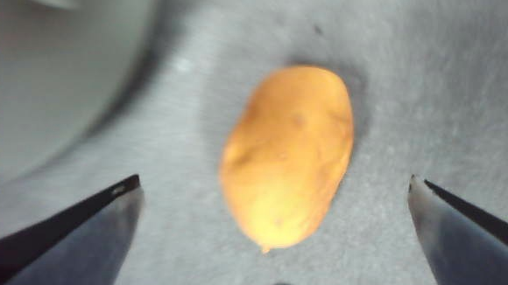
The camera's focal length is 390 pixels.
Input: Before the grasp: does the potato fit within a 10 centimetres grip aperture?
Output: Yes.
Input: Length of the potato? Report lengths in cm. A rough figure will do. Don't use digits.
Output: Nine centimetres.
